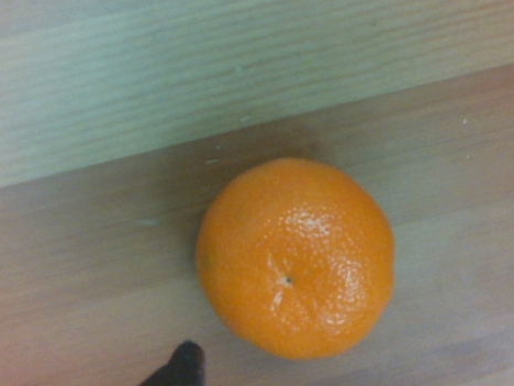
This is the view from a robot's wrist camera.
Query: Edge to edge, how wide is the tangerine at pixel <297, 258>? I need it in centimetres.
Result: Around 4.9 centimetres across.
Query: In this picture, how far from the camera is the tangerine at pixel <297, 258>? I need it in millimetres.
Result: The tangerine at pixel <297, 258> sits about 156 millimetres away.
